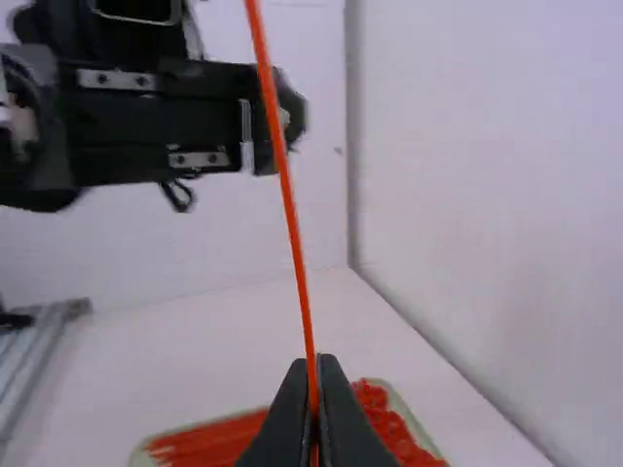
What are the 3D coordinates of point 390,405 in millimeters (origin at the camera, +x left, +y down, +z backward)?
(-115, 246, -558)

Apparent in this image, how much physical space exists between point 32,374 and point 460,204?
73.4 cm

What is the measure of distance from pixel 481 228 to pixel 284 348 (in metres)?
0.39

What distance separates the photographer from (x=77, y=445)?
514mm

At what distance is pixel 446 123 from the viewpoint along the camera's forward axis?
608 mm

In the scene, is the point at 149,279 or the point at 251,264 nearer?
the point at 149,279

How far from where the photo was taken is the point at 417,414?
0.55 meters

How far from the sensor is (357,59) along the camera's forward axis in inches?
33.60

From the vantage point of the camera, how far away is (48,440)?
0.52m

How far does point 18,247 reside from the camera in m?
0.75

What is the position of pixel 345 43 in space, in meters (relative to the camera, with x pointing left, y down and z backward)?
(-0.070, -0.425, -0.828)

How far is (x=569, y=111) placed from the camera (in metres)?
0.41

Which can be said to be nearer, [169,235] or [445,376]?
[445,376]

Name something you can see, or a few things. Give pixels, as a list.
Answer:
- cable tie (291, 223)

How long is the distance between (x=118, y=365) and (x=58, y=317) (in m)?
0.20

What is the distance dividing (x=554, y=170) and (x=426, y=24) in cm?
33.5

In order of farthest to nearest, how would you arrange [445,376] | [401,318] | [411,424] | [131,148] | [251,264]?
1. [251,264]
2. [401,318]
3. [445,376]
4. [411,424]
5. [131,148]

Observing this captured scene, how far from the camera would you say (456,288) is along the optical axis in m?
0.64
